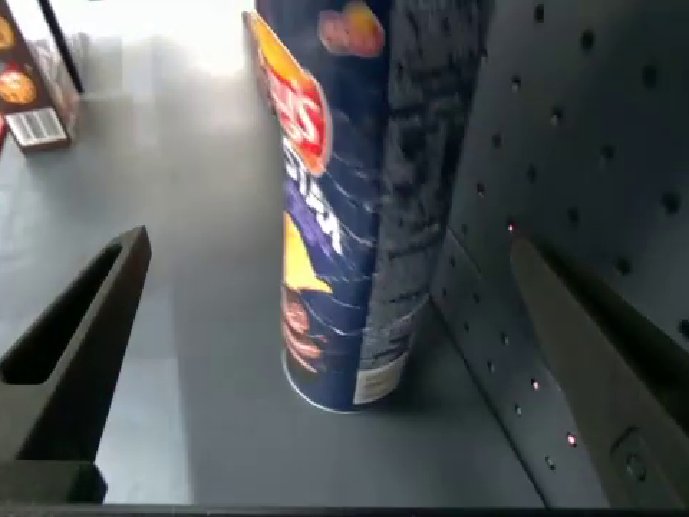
range to point x=346, y=476 - 23 cm
point x=228, y=233 vs point x=336, y=320 farther - Point x=228, y=233
line length point x=336, y=320 to point x=161, y=310 - 15 cm
point x=139, y=190 depth - 37 cm
line length point x=346, y=476 to point x=455, y=420 - 6 cm
range to point x=111, y=50 - 53 cm
estimated depth of point x=161, y=310 - 29 cm
